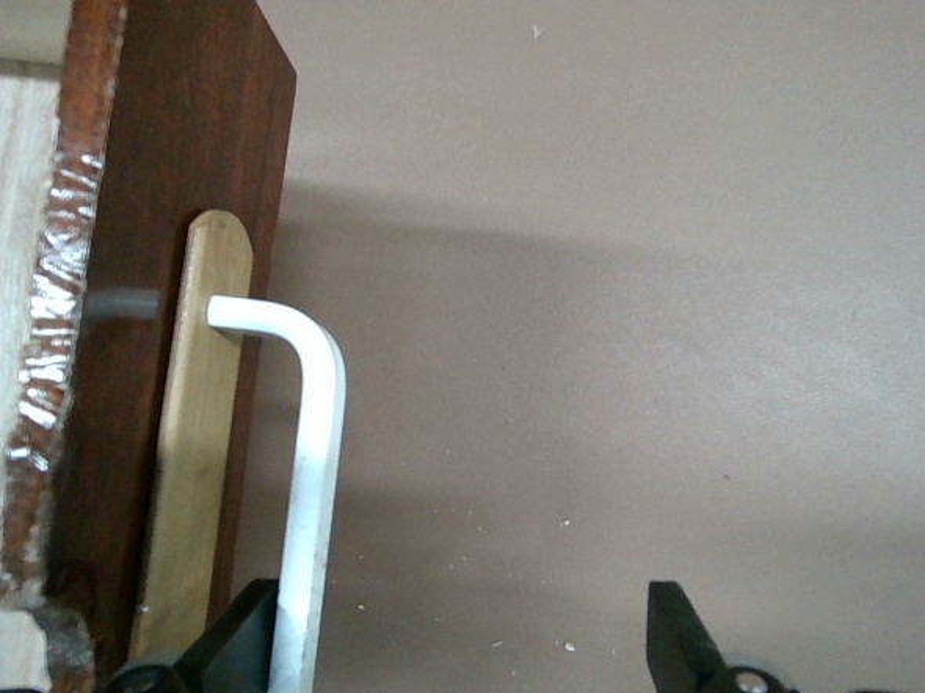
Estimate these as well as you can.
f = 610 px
State the lateral offset of the light wooden strip at 193,442 with respect to the gripper tips. Measure in m. Left by 0.065 m.
How far up or down in the gripper frame must the TCP shift to be aligned with the light wooden strip at 193,442 (m)? Up by 0.049 m.
